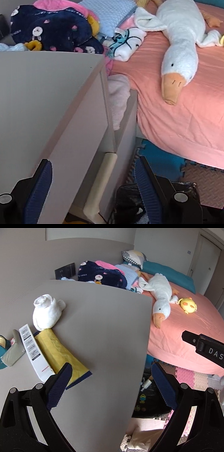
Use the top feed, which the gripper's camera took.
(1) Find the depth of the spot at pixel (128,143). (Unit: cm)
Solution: roughly 74.1 cm
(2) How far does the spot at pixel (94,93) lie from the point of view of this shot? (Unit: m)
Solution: roughly 0.304 m
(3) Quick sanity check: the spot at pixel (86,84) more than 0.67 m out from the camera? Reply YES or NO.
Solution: NO
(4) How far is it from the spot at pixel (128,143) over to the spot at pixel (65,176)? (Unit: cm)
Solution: roughly 50.0 cm
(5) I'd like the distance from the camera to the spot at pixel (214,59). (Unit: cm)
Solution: roughly 74.3 cm
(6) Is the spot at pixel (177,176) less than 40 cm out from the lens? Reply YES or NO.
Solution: NO
